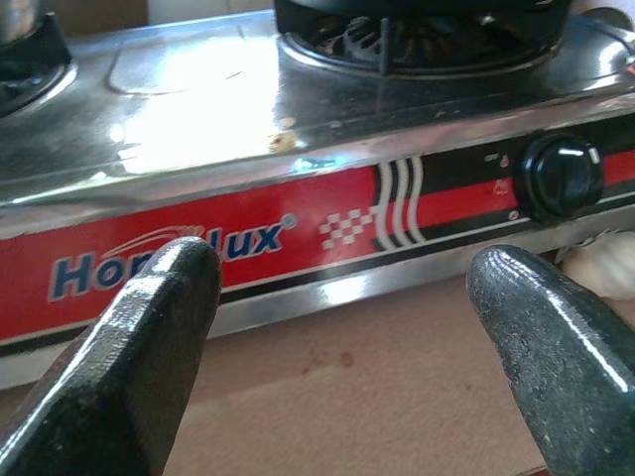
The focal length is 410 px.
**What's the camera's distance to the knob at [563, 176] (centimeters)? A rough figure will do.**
approx. 22cm

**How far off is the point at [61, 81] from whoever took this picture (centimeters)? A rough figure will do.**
approx. 30cm

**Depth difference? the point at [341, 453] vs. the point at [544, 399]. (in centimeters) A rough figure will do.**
approx. 12cm

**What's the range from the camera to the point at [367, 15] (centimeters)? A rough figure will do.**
approx. 25cm

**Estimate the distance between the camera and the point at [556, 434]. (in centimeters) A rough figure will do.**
approx. 7cm

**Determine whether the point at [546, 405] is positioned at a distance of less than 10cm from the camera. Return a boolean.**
true

